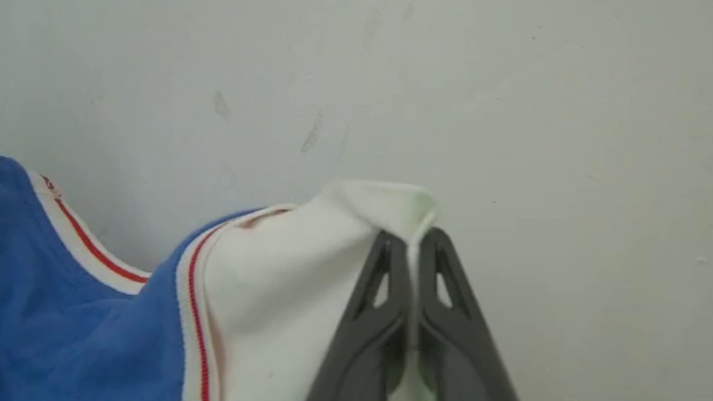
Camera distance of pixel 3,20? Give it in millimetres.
About 340 millimetres from the camera.
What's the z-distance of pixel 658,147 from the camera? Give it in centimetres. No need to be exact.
22 centimetres, roughly.
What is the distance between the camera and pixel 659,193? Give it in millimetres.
The camera is 222 millimetres from pixel 659,193.
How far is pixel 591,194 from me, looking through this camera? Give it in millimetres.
I'd estimate 234 millimetres.
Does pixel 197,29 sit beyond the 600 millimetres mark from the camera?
no
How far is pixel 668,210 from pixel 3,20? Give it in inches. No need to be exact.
About 16 inches, straight-line.
